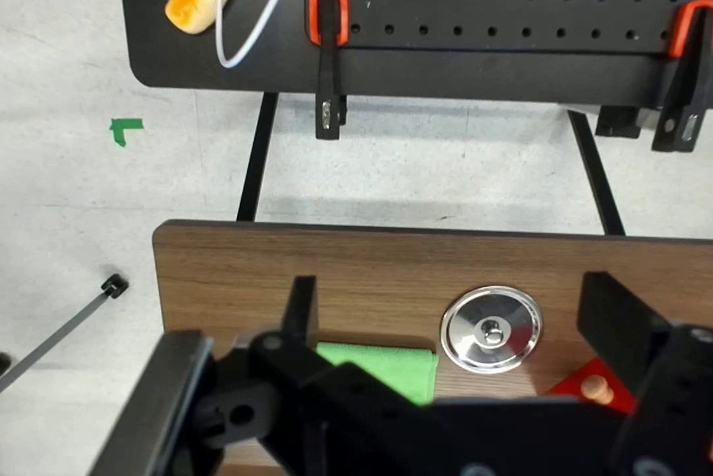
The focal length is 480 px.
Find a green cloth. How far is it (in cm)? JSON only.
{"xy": [403, 367], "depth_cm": 47.2}
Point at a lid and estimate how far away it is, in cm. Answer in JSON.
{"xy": [490, 328], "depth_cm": 46.9}
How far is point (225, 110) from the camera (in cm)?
112.6
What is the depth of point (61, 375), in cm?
140.7
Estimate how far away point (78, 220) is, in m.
1.228
